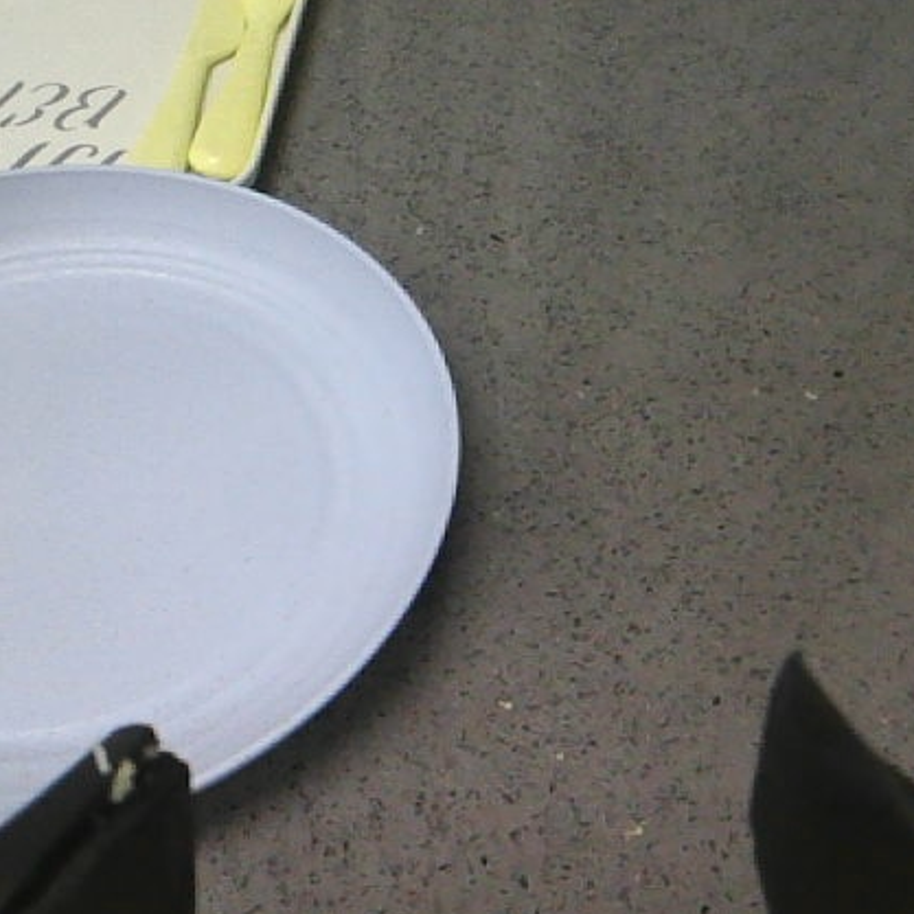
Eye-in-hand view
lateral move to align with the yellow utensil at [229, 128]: Left by 3.4 inches.
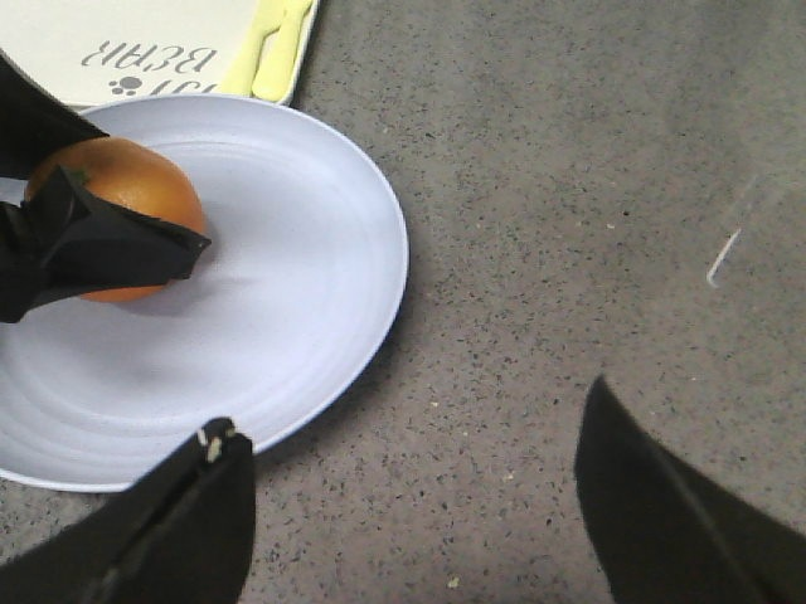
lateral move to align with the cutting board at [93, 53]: Left by 8.2 inches.
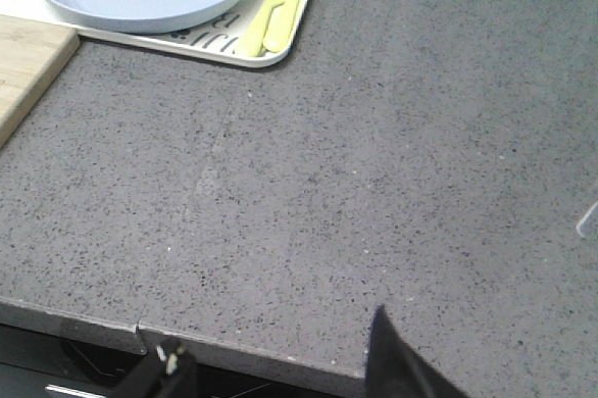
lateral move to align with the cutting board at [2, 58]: Left by 9.1 inches.
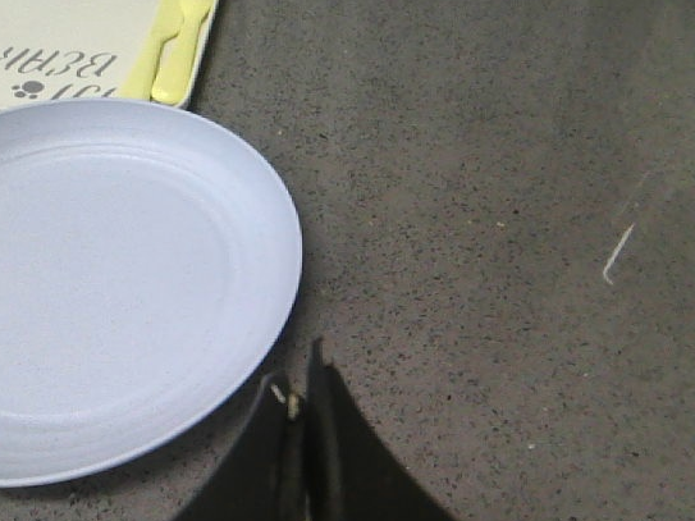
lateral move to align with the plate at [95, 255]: Left by 4.2 inches.
